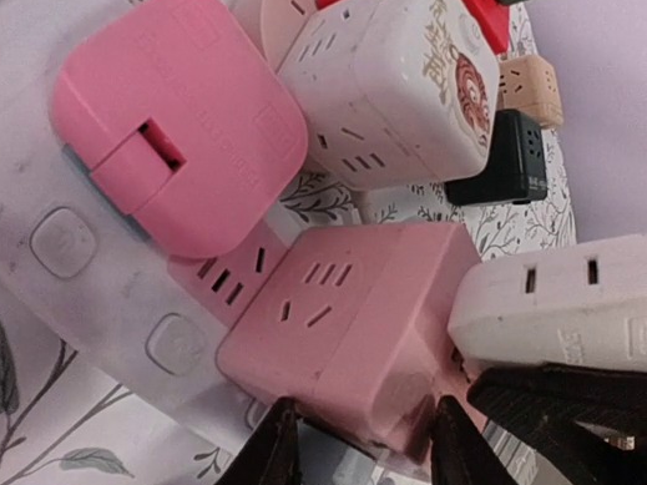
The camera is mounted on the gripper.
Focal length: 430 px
Input: Imagine walking toward the camera from a point far beyond both objects along its line of sight. Which would you reach first, the white plug or the black adapter?
Output: the black adapter
Input: If the gripper moves right in the camera's view, relative to the black adapter is it heading toward it or away from it?
Output: toward it
Input: Suppose a cable pulls the black adapter and the white plug toward the lens at the same speed. Does the black adapter arrive first?
Output: no
Input: Which side of the black adapter would you tap to send it away from the middle of the picture, left or right?
Output: left
Input: Which vertical line of a 3x3 composition grid lies farther from the white plug: left or right?
Output: left
Input: Interpolating halfway from the white plug toward the pink cube socket, is the new point to the left or right of where you started?
Output: left
